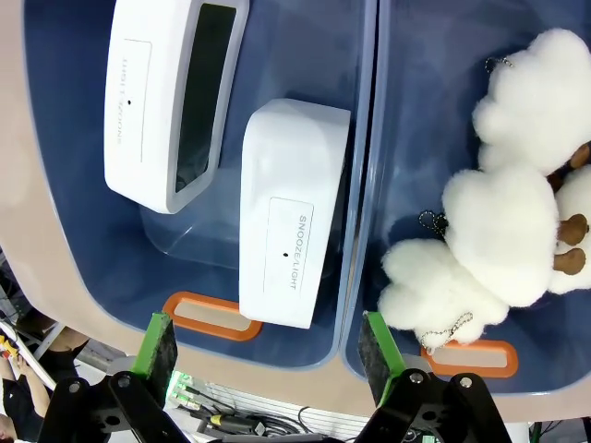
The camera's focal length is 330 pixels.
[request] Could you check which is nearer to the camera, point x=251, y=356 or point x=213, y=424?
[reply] Point x=251, y=356.
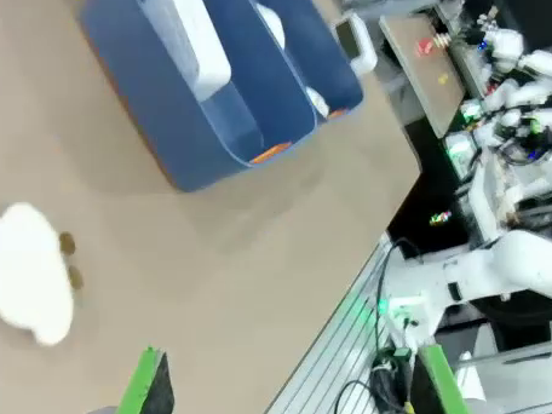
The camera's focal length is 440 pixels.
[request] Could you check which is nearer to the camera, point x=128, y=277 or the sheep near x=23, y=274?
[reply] The sheep near x=23, y=274.
